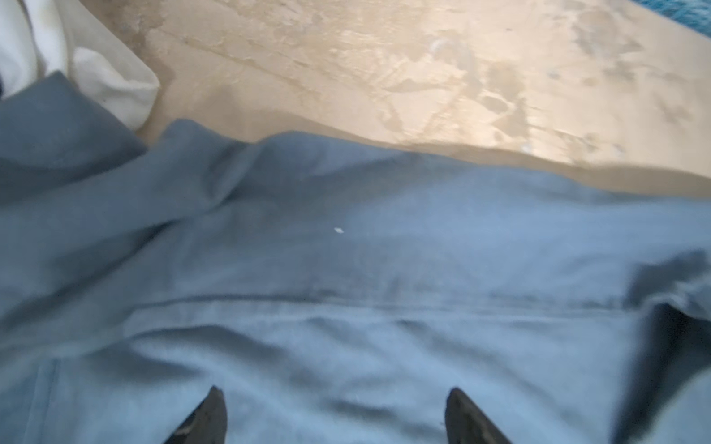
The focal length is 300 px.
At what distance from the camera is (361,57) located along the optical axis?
176mm

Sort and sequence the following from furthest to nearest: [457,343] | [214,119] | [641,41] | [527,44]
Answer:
[641,41], [527,44], [457,343], [214,119]

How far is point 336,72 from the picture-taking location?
170mm

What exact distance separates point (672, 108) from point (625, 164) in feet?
0.219

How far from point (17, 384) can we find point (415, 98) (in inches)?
8.70

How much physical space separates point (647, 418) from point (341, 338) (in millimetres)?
209

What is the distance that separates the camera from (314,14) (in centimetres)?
17.0

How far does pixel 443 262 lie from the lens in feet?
0.576

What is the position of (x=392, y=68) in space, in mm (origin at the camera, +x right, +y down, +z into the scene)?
(21, -84, 181)

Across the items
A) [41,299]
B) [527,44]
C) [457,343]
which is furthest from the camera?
[527,44]

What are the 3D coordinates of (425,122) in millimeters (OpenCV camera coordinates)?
(41, -55, 184)

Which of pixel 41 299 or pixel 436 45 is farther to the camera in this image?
pixel 436 45

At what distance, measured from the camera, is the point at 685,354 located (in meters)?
0.207

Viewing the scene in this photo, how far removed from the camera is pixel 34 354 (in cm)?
10.1

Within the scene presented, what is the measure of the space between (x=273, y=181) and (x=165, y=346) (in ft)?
0.288

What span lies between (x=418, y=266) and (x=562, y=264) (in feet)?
0.330

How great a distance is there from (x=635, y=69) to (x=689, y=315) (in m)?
0.166

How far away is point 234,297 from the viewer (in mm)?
141

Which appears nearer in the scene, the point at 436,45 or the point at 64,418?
the point at 64,418

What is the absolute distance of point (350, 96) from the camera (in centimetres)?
17.1

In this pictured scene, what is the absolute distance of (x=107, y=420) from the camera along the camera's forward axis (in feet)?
0.398

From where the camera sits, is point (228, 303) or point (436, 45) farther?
point (436, 45)

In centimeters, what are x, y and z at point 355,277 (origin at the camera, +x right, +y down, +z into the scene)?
(-0.1, 2.8, 15.9)
